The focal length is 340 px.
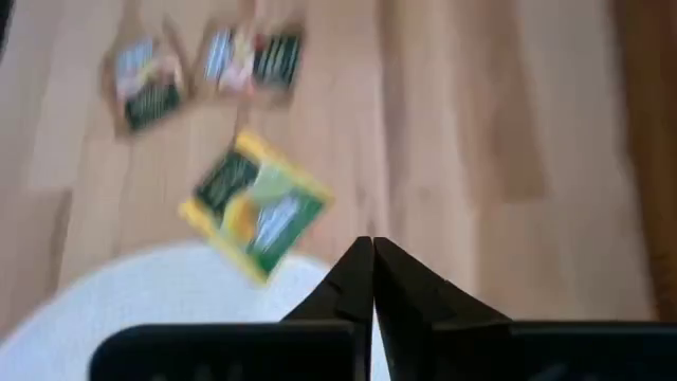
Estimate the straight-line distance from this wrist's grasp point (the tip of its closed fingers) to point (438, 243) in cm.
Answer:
8.9

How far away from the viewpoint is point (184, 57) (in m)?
0.246

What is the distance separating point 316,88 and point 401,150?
2.77 inches

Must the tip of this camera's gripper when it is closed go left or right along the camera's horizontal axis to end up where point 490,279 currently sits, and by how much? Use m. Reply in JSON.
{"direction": "right", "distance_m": 0.065}

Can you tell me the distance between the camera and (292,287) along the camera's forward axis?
7.65 inches

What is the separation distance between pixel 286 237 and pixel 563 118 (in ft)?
0.562

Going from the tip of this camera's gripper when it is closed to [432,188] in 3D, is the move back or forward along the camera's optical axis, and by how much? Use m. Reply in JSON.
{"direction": "forward", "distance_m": 0.086}

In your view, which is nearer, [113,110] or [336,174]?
[336,174]

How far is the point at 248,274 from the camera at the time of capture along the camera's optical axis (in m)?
0.200

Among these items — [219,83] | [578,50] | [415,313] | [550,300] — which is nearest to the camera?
[415,313]

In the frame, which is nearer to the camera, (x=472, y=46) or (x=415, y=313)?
(x=415, y=313)

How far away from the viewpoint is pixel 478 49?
21.0 centimetres

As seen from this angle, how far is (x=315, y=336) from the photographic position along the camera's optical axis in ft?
0.112

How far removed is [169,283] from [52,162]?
0.453 feet

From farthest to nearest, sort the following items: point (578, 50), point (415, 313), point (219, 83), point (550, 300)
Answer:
point (219, 83) > point (578, 50) > point (550, 300) > point (415, 313)

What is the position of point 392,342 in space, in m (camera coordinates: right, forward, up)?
(0.011, 0.079, -0.035)

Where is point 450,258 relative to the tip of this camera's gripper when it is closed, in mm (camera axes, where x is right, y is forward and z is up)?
(46, 76, -19)

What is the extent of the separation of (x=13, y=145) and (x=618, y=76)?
41.3 centimetres

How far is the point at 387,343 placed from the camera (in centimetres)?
8.5

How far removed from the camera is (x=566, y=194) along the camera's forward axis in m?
0.182

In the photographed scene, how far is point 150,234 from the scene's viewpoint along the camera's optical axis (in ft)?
0.721

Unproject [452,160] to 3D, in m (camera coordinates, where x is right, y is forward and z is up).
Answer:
(0.061, 0.197, 0.017)

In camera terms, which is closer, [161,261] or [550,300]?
[550,300]

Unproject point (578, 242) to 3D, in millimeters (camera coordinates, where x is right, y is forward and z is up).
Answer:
(120, 175, -27)

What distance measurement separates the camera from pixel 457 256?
0.605 ft
